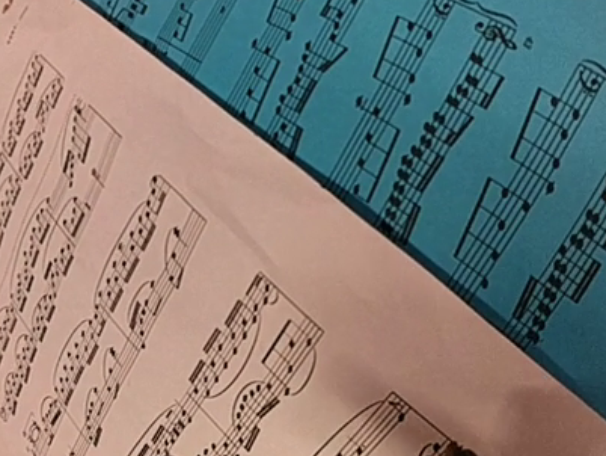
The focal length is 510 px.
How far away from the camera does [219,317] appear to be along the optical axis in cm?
14.4

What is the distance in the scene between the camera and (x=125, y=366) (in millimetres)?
163

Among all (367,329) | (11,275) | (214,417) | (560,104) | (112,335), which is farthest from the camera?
(11,275)

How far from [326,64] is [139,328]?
100mm

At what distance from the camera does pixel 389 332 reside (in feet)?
0.393

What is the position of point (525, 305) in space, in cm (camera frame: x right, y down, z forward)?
(4.9, 1.7, 10.5)

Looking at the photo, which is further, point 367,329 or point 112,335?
point 112,335

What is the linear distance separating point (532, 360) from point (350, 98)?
0.076 metres

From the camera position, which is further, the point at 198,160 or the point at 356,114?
the point at 198,160

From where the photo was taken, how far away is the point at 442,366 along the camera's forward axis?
114 mm

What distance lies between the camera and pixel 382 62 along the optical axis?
0.122 meters

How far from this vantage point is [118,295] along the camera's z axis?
0.537 ft

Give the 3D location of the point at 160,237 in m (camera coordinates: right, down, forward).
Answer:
(-0.044, 0.003, 0.154)

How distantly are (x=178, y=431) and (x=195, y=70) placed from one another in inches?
4.45

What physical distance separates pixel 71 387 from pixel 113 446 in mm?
29

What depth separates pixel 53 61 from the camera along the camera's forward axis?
0.183 m

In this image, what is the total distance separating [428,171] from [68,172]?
0.133 m

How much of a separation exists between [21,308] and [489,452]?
0.185 meters

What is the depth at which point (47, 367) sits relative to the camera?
7.32 inches

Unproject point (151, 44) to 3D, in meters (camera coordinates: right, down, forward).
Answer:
(-0.051, -0.061, 0.159)

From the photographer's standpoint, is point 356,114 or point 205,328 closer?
point 356,114

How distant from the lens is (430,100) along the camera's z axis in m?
0.116

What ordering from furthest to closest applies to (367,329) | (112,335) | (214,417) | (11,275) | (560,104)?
(11,275) → (112,335) → (214,417) → (367,329) → (560,104)
